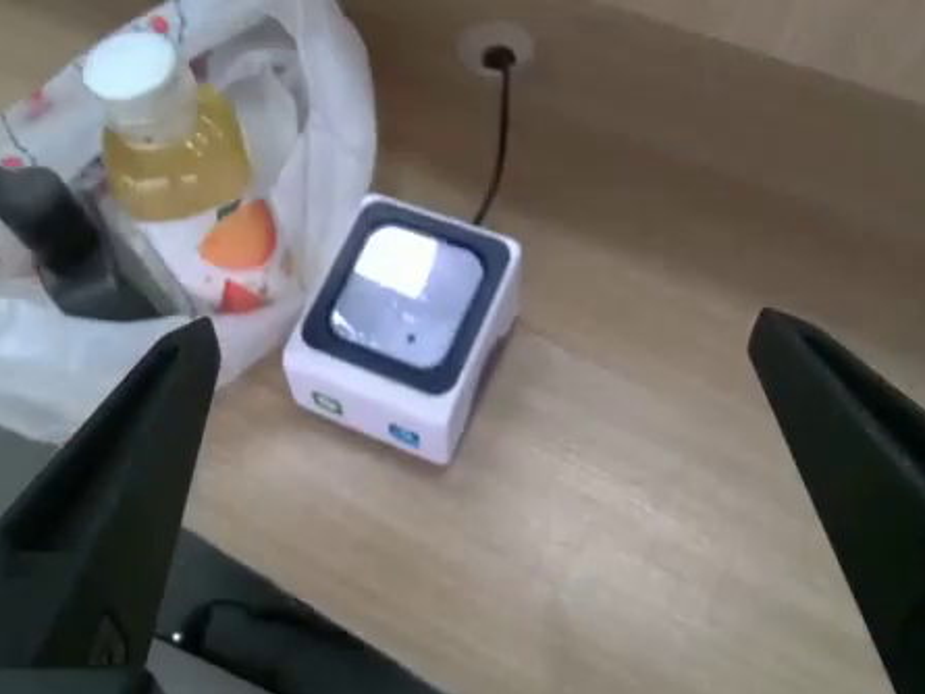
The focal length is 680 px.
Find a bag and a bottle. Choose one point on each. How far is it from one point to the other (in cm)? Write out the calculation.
Bag: at (30, 364), depth ≈ 33.3 cm
Bottle: at (90, 283), depth ≈ 32.3 cm
Difference in the image plane ≈ 5.2 cm
Depth difference = 33.3 − 32.3 = 1.0 cm
Distance = √(difference in the image plane² + depth difference²) = √(5.2² + 1.0²) = 5.3 cm
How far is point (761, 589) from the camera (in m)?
0.347
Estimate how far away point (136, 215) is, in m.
0.305
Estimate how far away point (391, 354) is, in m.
0.344
